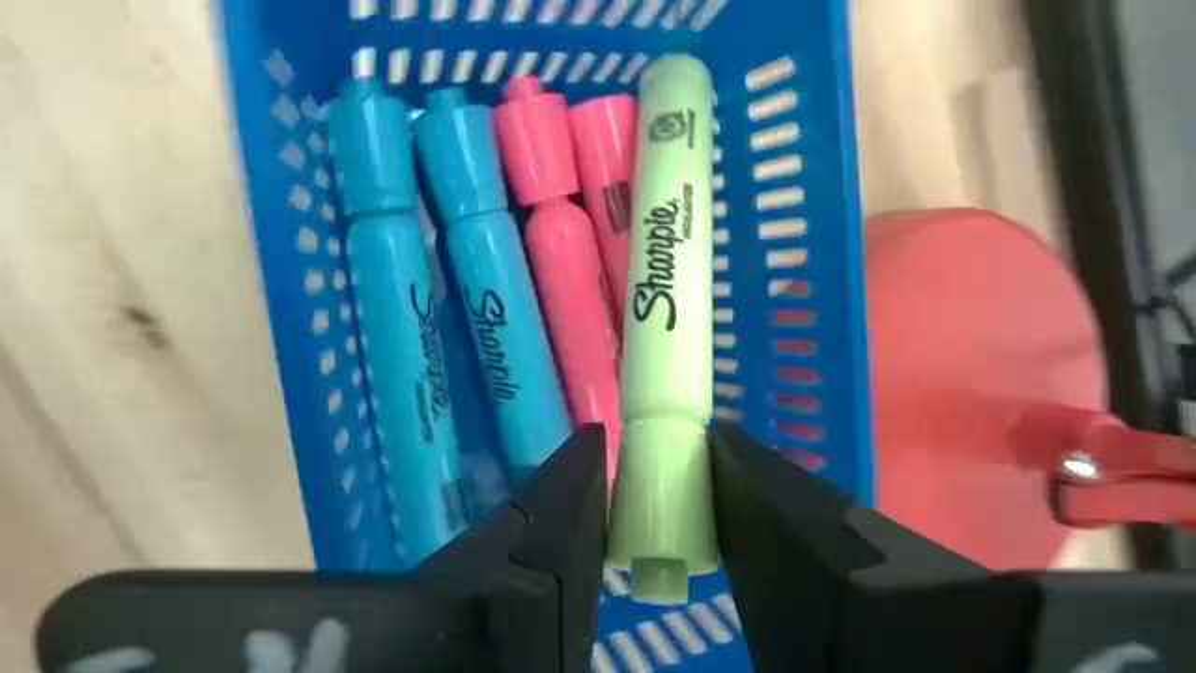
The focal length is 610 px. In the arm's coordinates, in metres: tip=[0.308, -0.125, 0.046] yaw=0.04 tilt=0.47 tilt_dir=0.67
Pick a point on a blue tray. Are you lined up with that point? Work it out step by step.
Blue tray: pixel (804, 223)
Going straight down, the gripper lands at: (658, 443)
Gap right in the picture ≈ 0.041 m
Gap up in the picture ≈ 0.041 m
Picture right, in the arm's axes = (cos(yaw), sin(yaw)) = (cos(0.04), sin(0.04)) = (0.999, 0.040)
Picture up, in the arm's axes = (-sin(yaw), cos(yaw)) = (-0.040, 0.999)
Move = gap right × picture right + gap up × picture up = 0.041 × (0.999, 0.040) + 0.041 × (-0.040, 0.999) = (0.039, 0.043) m
New position = tip + move = (0.308, -0.125) + (0.039, 0.043) = (0.347, -0.082) m
Distance to move = √(0.039² + 0.043²) = 0.058 m
Lined up (within 0.02 m)? 0.058 ≥ 0.02, so no
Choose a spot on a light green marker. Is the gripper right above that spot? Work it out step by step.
Light green marker: pixel (666, 281)
Going straight down, the gripper lands at: (658, 443)
Gap right in the picture ≈ 0.003 m
Gap up in the picture ≈ 0.029 m
Picture right, in the arm's axes = (cos(yaw), sin(yaw)) = (cos(0.04), sin(0.04)) = (0.999, 0.040)
Picture up, in the arm's axes = (-sin(yaw), cos(yaw)) = (-0.040, 0.999)
Move = gap right × picture right + gap up × picture up = 0.003 × (0.999, 0.040) + 0.029 × (-0.040, 0.999) = (0.002, 0.029) m
New position = tip + move = (0.308, -0.125) + (0.002, 0.029) = (0.310, -0.096) m
Distance to move = √(0.002² + 0.029²) = 0.029 m
Lined up (within 0.02 m)? 0.029 ≥ 0.02, so no
